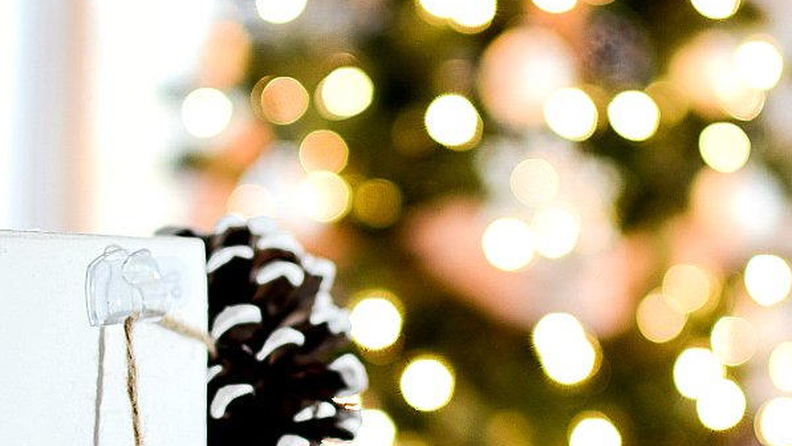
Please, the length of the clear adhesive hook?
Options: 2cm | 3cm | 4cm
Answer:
2cm
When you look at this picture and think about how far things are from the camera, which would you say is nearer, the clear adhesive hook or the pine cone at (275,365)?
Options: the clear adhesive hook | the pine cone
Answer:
the clear adhesive hook
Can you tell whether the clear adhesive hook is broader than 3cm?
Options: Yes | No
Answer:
No
